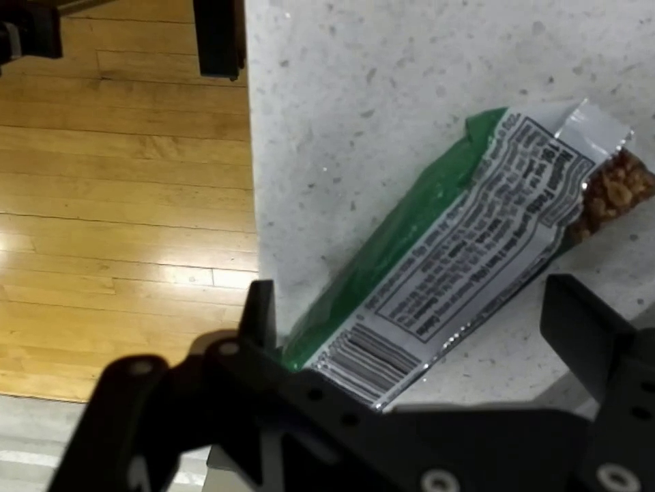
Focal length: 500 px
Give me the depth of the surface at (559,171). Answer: 5.2 in
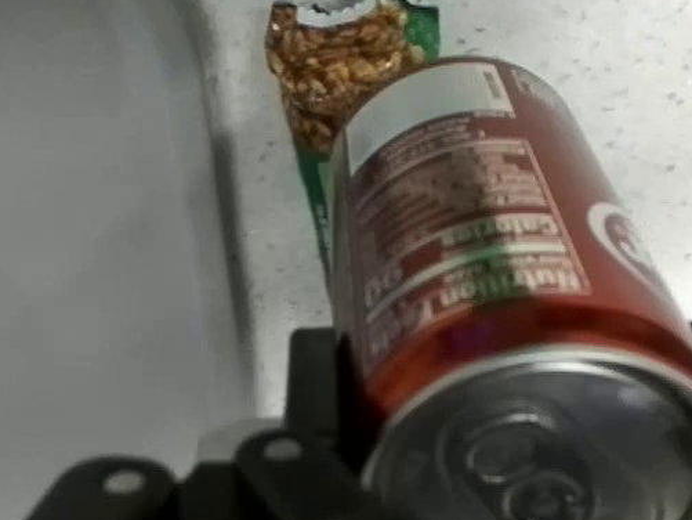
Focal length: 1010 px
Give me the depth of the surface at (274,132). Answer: 11.3 in
